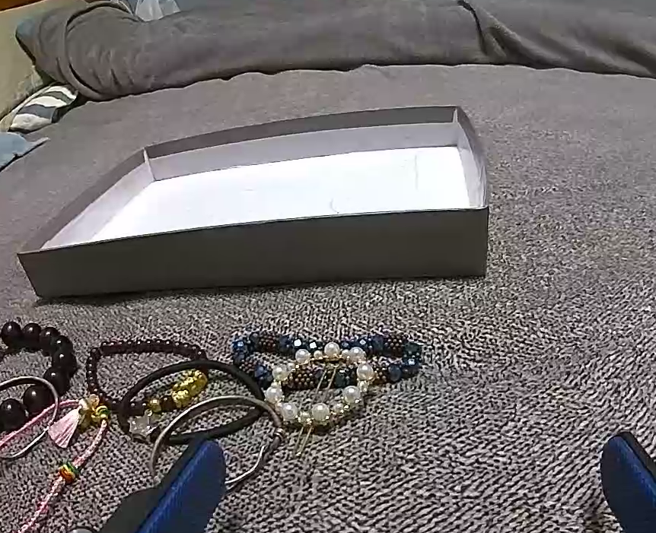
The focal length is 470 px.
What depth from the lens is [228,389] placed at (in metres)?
0.186

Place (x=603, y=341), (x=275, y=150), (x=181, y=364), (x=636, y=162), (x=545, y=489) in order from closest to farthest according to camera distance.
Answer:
1. (x=545, y=489)
2. (x=603, y=341)
3. (x=181, y=364)
4. (x=636, y=162)
5. (x=275, y=150)

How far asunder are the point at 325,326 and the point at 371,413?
2.32 inches

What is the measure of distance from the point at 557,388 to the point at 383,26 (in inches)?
30.20

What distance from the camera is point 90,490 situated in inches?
5.50

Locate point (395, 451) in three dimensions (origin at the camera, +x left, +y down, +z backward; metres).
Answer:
(-0.020, 0.057, -0.137)

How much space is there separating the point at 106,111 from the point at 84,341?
2.641ft

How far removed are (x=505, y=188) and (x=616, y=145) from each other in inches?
6.00

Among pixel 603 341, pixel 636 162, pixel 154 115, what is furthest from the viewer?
pixel 154 115

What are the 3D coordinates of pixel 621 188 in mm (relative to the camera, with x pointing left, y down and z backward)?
(-198, -59, -274)

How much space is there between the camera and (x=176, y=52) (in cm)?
89.9

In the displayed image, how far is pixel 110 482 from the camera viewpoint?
14.3 cm

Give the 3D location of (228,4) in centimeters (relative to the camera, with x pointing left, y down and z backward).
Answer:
(34.2, -82.6, -129.5)

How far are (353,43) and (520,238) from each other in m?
0.651

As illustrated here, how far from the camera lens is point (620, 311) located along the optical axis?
173 mm

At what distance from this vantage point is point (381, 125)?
37.7 cm

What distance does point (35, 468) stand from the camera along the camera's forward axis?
150mm

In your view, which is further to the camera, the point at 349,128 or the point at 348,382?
the point at 349,128

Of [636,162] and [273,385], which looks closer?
[273,385]

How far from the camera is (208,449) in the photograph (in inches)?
4.30

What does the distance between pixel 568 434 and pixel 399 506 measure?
0.190 ft

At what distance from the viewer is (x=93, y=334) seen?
0.236 meters

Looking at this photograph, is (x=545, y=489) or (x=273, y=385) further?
(x=273, y=385)
